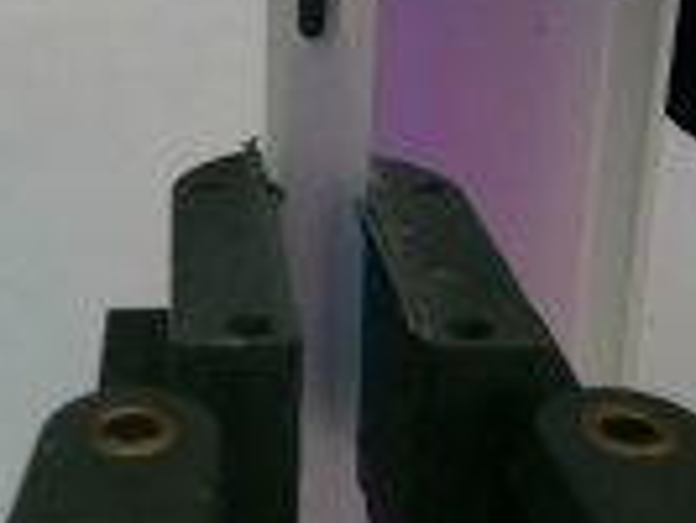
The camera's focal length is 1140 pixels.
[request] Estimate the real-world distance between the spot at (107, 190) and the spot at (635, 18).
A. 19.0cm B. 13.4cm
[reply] A
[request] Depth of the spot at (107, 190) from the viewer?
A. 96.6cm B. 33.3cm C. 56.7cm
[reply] B
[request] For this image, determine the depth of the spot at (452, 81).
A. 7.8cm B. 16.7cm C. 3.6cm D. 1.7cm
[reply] B
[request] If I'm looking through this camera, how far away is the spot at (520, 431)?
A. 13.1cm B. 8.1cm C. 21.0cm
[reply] B
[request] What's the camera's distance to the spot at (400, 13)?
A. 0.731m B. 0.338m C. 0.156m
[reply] C
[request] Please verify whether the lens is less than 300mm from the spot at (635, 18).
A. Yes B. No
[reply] A
